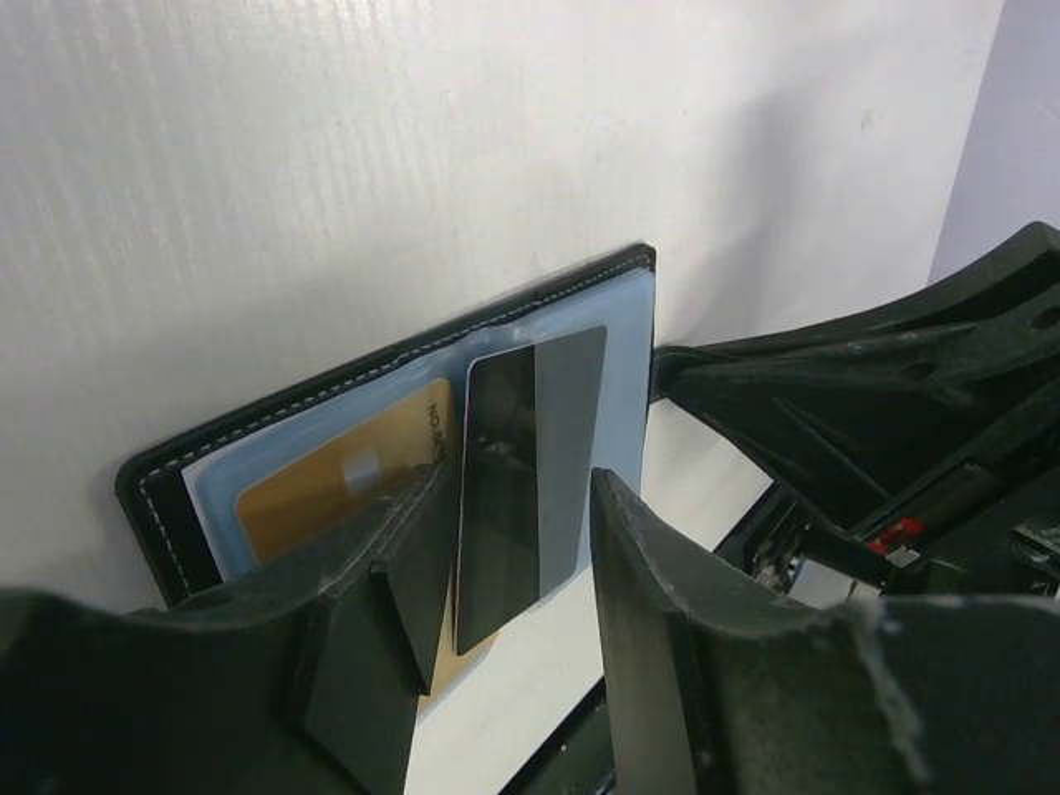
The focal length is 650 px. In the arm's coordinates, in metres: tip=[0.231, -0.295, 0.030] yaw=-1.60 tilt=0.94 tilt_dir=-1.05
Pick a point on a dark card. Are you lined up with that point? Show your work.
Dark card: at (530, 439)
Where the gripper would land, going straight down: (484, 455)
Error right in the picture ≈ 0.017 m
Error up in the picture ≈ -0.004 m
Picture right, in the arm's axes = (cos(yaw), sin(yaw)) = (cos(-1.60), sin(-1.60)) = (-0.029, -1.000)
Picture up, in the arm's axes = (-sin(yaw), cos(yaw)) = (1.000, -0.029)
Move = error right × picture right + error up × picture up = 0.017 × (-0.029, -1.000) + (-0.004) × (1.000, -0.029) = (-0.004, -0.017) m
Target = tip + move = (0.231, -0.295) + (-0.004, -0.017) = (0.227, -0.312) m
Length of the move = √((-0.004)² + (-0.017)²) = 0.017 m
Lined up (within 0.02 m)? 0.017 < 0.02, so yes
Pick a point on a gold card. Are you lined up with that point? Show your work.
Gold card: at (332, 497)
Where the gripper would land, going straight down: (484, 455)
Error right in the picture ≈ -0.036 m
Error up in the picture ≈ 0.003 m
Picture right, in the arm's axes = (cos(yaw), sin(yaw)) = (cos(-1.60), sin(-1.60)) = (-0.029, -1.000)
Picture up, in the arm's axes = (-sin(yaw), cos(yaw)) = (1.000, -0.029)
Move = error right × picture right + error up × picture up = -0.036 × (-0.029, -1.000) + 0.003 × (1.000, -0.029) = (0.004, 0.036) m
Target = tip + move = (0.231, -0.295) + (0.004, 0.036) = (0.235, -0.259) m
Length of the move = √(0.004² + 0.036²) = 0.036 m
Lined up (within 0.02 m)? 0.036 ≥ 0.02, so no
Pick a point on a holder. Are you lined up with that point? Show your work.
Holder: at (153, 529)
Where the gripper would land, going straight down: (484, 455)
Error right in the picture ≈ -0.068 m
Error up in the picture ≈ 0.012 m (measured in the arm's xy plane; from this camera angle, the point appears below the landing spot)
Picture right, in the arm's axes = (cos(yaw), sin(yaw)) = (cos(-1.60), sin(-1.60)) = (-0.029, -1.000)
Picture up, in the arm's axes = (-sin(yaw), cos(yaw)) = (1.000, -0.029)
Move = error right × picture right + error up × picture up = -0.068 × (-0.029, -1.000) + 0.012 × (1.000, -0.029) = (0.014, 0.068) m
Target = tip + move = (0.231, -0.295) + (0.014, 0.068) = (0.245, -0.227) m
Length of the move = √(0.014² + 0.068²) = 0.069 m
Lined up (within 0.02 m)? 0.069 ≥ 0.02, so no
